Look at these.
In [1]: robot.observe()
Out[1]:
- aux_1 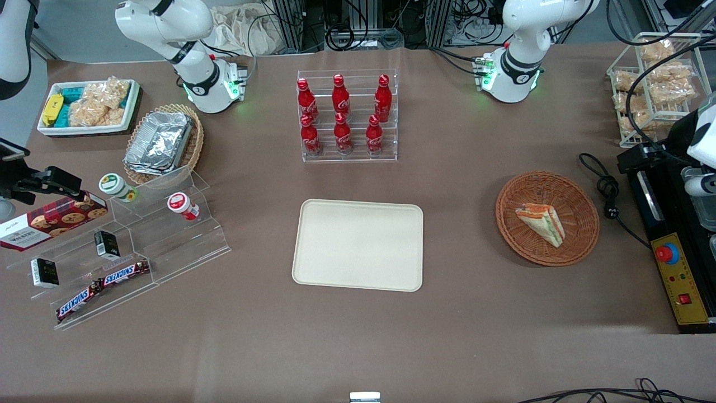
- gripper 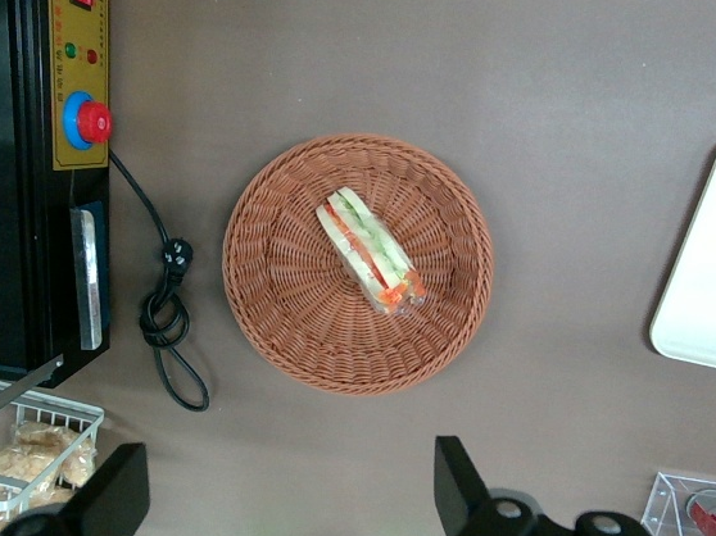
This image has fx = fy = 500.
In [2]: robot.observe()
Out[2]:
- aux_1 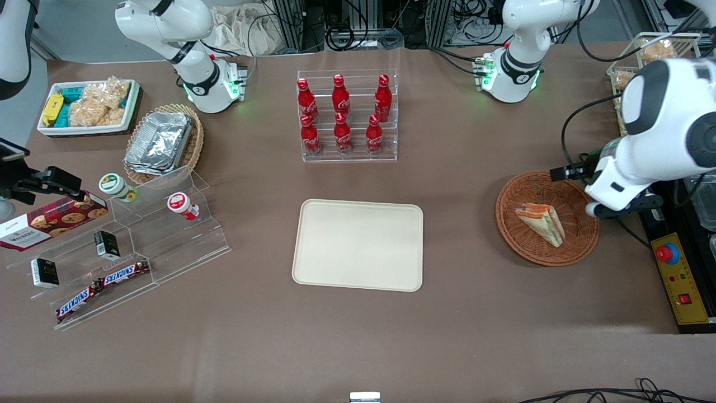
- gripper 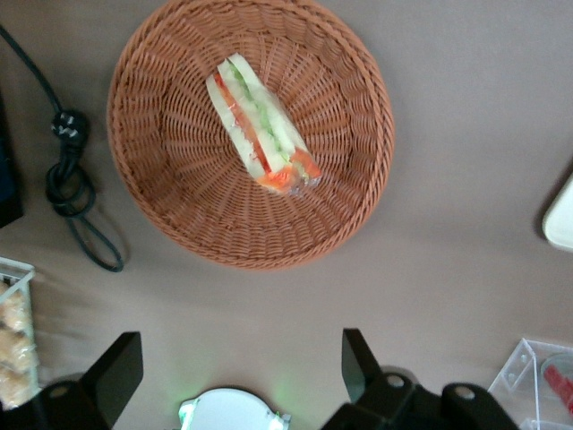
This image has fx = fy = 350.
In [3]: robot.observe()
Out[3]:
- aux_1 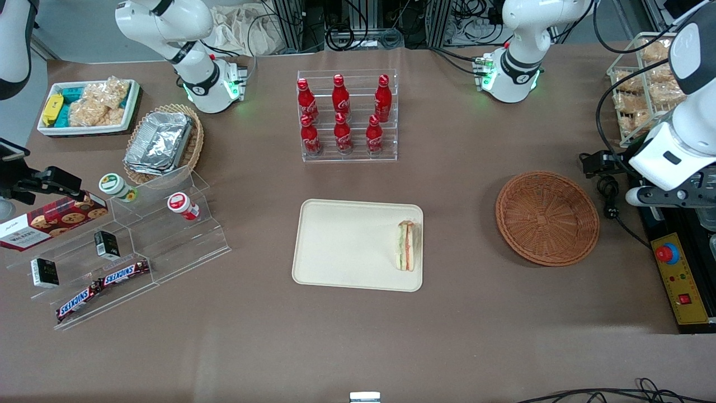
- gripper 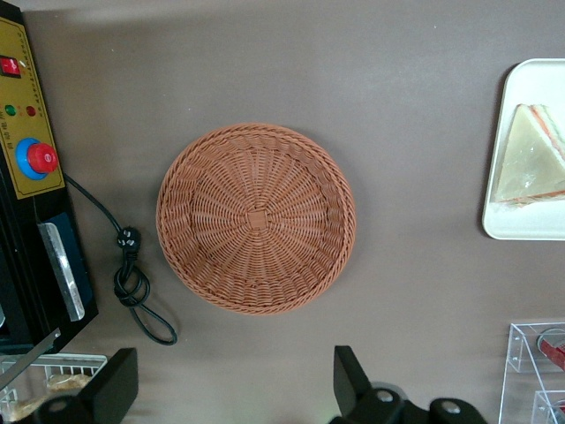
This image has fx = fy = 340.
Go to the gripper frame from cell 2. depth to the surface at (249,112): 12.1 inches
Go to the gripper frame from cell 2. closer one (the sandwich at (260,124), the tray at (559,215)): the sandwich
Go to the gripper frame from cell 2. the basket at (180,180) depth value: 16.8 inches
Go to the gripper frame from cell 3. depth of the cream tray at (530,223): 21.3 inches
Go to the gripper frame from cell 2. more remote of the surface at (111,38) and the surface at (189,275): the surface at (189,275)
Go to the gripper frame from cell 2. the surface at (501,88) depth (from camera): 14.1 inches
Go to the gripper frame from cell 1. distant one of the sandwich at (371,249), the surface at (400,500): the surface at (400,500)
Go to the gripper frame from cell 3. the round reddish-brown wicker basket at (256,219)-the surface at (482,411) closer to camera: the round reddish-brown wicker basket at (256,219)
